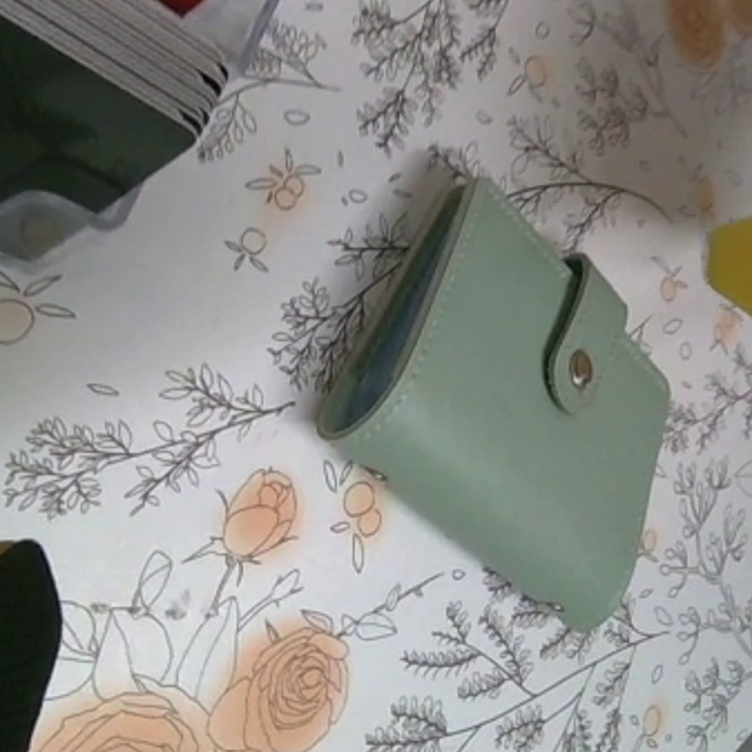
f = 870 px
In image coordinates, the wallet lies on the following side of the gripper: right.
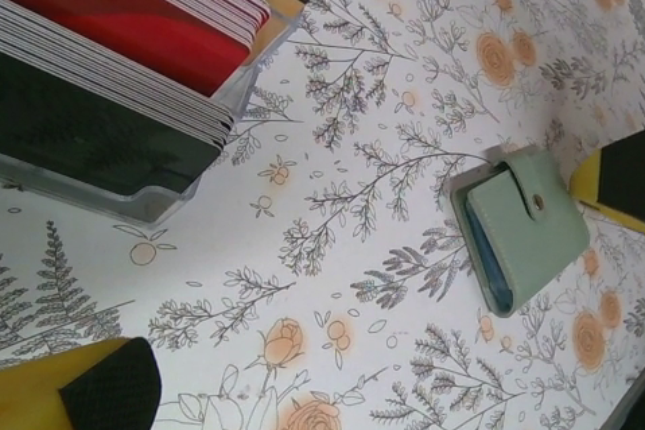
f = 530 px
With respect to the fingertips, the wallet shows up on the right side of the frame.
